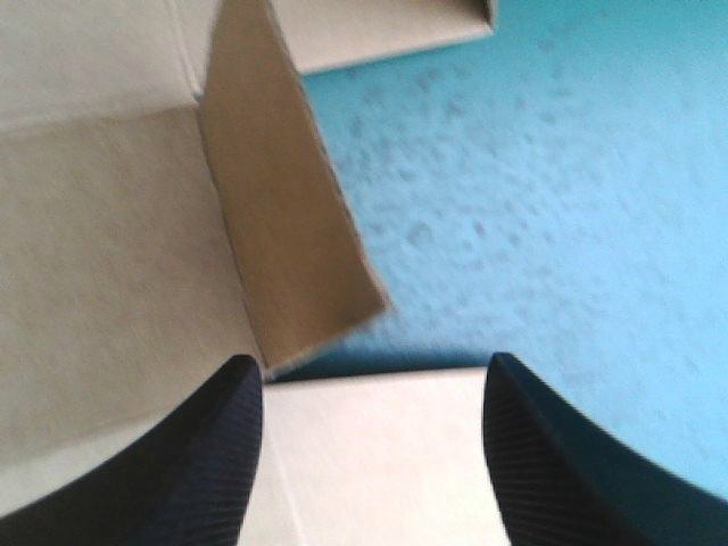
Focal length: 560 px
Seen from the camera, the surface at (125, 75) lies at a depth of 17.1 cm.
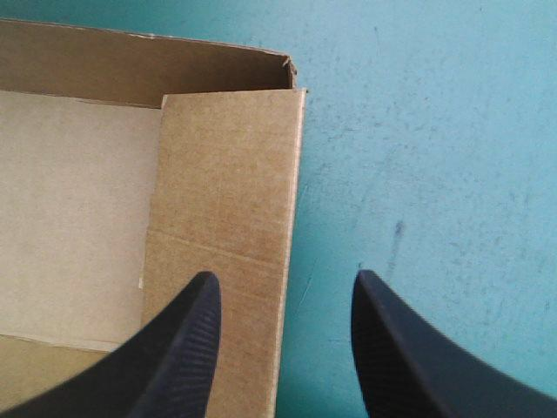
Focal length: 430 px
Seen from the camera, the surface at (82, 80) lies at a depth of 27.8 cm.
